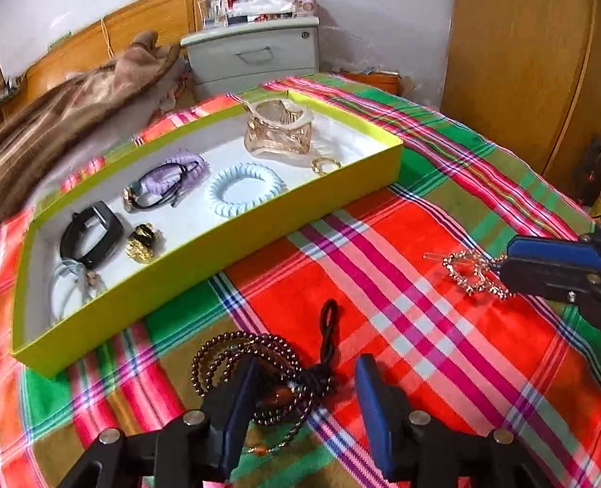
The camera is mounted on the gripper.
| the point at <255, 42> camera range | 27.6 inches. |
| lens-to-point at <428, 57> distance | 41.5 inches. |
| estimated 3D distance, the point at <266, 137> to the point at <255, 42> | 28.1 inches. |
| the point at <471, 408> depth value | 3.9 inches. |
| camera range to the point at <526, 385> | 4.0 inches. |
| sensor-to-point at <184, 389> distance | 4.5 inches. |
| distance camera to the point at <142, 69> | 24.8 inches. |
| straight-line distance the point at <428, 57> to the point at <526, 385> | 56.0 inches. |
